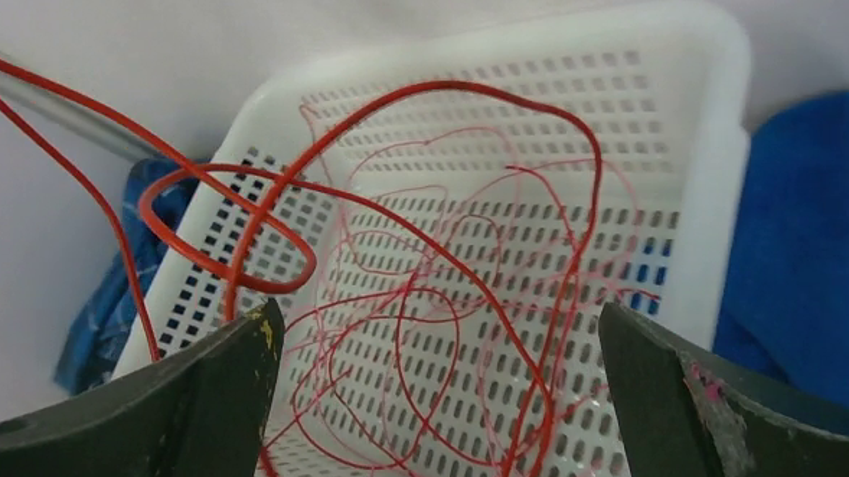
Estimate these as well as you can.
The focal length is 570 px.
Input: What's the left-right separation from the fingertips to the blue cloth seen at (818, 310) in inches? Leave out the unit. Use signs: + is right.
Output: +5.9
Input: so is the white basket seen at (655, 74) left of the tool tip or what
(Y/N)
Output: N
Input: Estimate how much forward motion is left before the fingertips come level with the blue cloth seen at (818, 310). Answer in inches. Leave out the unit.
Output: 1.6
